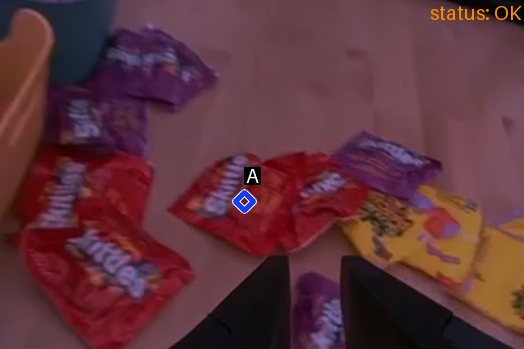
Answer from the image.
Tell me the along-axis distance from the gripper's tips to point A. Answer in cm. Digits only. 19.8
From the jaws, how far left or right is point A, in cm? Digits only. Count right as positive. -3.3
